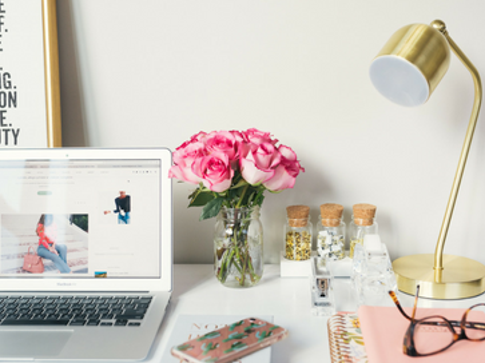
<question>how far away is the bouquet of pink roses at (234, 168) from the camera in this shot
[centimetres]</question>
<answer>85.0 cm</answer>
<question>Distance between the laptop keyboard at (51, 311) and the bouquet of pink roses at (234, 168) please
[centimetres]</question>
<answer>32.0 cm</answer>
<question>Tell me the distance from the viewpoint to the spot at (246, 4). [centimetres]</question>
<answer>95.9 cm</answer>
